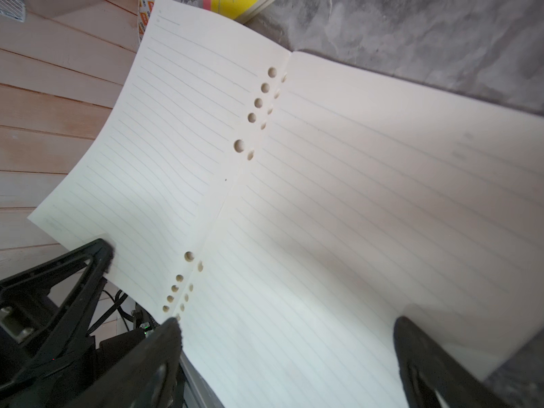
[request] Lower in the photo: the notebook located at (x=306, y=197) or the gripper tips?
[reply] The gripper tips.
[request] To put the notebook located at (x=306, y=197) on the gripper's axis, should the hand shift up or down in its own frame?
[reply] Up.
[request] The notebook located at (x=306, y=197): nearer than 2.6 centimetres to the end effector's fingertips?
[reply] No.
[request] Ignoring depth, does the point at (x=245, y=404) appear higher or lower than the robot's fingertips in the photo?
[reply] Lower.
